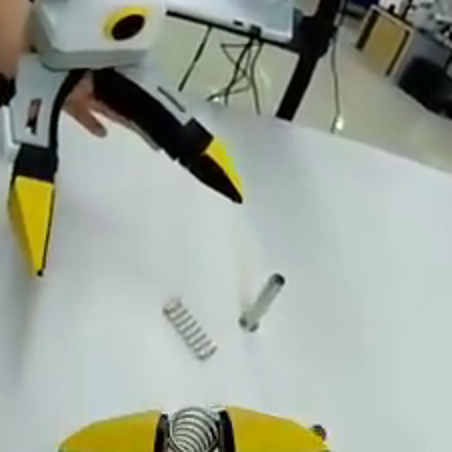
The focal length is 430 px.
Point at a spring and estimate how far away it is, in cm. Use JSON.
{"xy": [177, 315], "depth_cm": 31.5}
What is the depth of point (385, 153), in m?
0.703
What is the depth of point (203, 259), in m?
0.377
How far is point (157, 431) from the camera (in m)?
0.097
